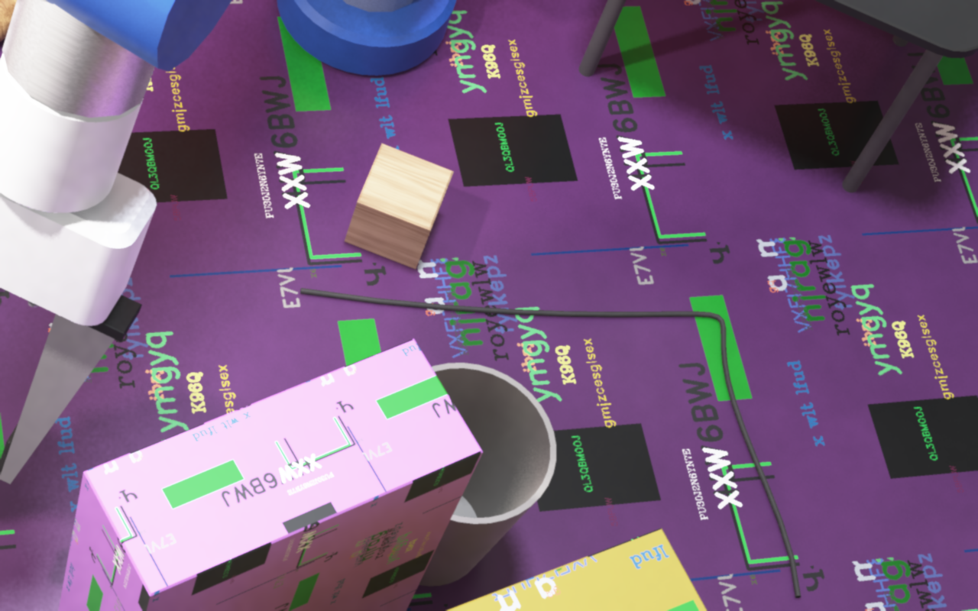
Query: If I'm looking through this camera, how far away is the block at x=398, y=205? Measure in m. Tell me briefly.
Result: Depth: 1.27 m.
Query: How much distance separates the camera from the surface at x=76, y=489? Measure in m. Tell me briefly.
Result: Roughly 1.19 m from the viewpoint.
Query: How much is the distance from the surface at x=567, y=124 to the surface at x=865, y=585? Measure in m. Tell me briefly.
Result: Close to 0.32 m.
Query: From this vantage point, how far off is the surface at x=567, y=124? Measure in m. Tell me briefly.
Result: Looks like 1.38 m.
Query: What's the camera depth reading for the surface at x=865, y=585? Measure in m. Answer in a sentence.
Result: It's 1.26 m away.
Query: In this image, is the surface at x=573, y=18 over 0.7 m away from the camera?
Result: Yes
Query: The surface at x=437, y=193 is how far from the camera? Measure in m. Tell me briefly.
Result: Roughly 1.28 m from the viewpoint.
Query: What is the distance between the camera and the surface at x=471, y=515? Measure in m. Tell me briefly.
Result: Maybe 1.23 m.
